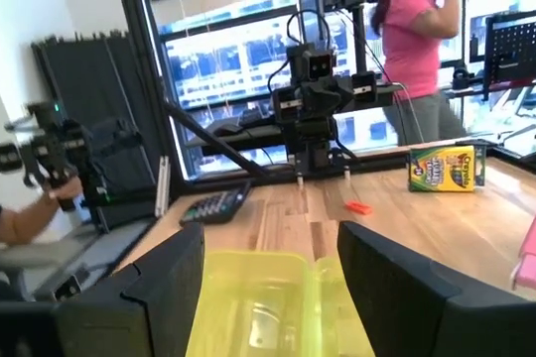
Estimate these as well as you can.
Question: By how much should the gripper move forward to bring its tips level with the pink stapler at (535, 271)?
[A] 346 mm
[B] 150 mm
[C] 228 mm
Answer: [B] 150 mm

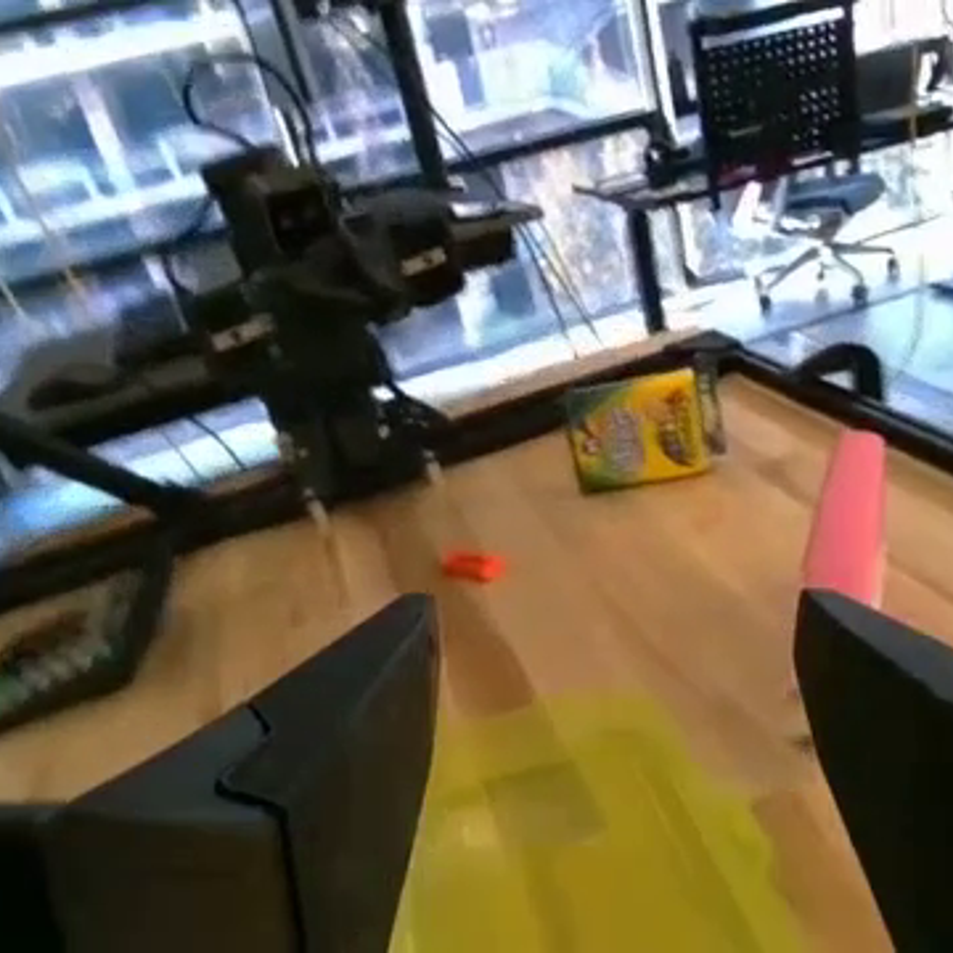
Question: By how much should the gripper move forward to bring its tips level with the yellow-green translucent box at (594, 851)?
[A] 335 mm
[B] 194 mm
[C] 581 mm
[D] 112 mm
Answer: [B] 194 mm

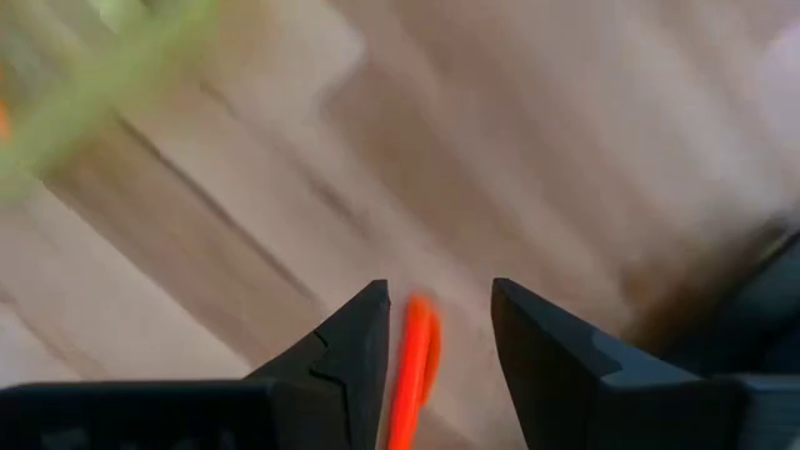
Question: By how much should the gripper move forward to bring its tips level with the orange-red pen at (420, 348)?
[A] 33 mm
[B] 60 mm
[C] 19 mm
[D] 10 mm
Answer: [B] 60 mm

